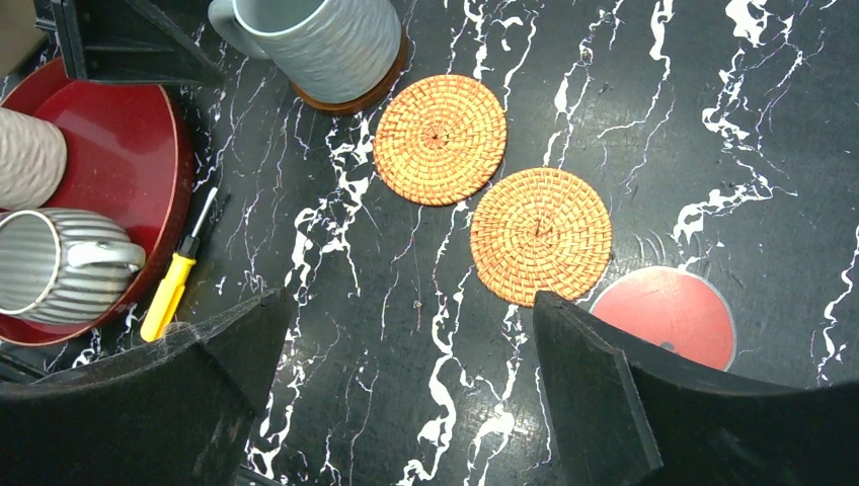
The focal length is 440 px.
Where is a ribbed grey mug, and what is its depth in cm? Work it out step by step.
Position in the image: (73, 258)
Opposite edges: (72, 210), (72, 323)
Size in pixels = 323 - 210 = 113 px
Real size ≈ 9.5 cm
Distance = focal length · real size / size in pixels = 440 · 9.5 / 113 = 37.0 cm
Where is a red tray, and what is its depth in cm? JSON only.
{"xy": [130, 169], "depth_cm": 44.0}
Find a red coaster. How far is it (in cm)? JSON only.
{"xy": [660, 304], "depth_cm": 28.1}
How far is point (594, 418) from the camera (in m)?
0.095
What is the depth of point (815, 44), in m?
0.281
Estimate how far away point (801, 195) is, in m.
0.269
